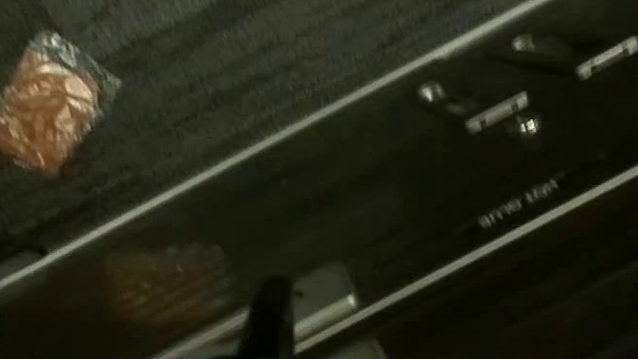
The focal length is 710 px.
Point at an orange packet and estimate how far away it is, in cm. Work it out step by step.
Pixel: (47, 109)
Opposite edges: (11, 160), (85, 52)
Size in the image = √((85 − 11)² + (160 − 52)²) = 131 px
Physical size ≈ 19.2 cm
Distance = focal length × physical size / size in the image = 710 × 19.2 / 131 = 104.1 cm
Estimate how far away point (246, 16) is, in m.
1.012
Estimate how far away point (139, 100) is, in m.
1.031
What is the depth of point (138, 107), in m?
1.033
